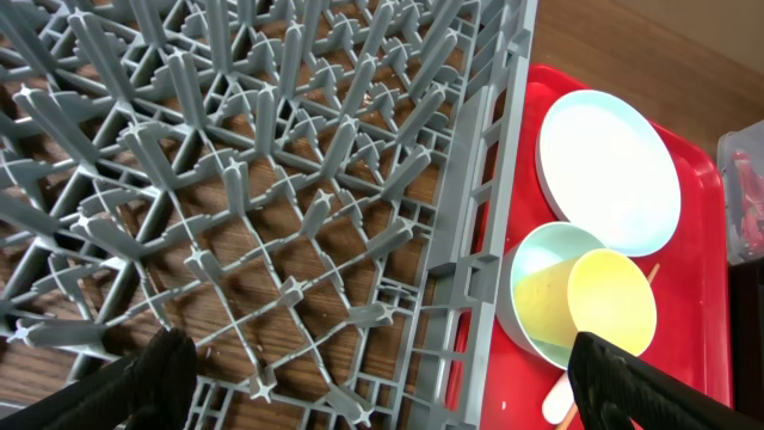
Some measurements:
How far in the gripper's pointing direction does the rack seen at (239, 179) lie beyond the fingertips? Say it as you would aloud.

Thirteen centimetres

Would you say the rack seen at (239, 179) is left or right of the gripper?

Left

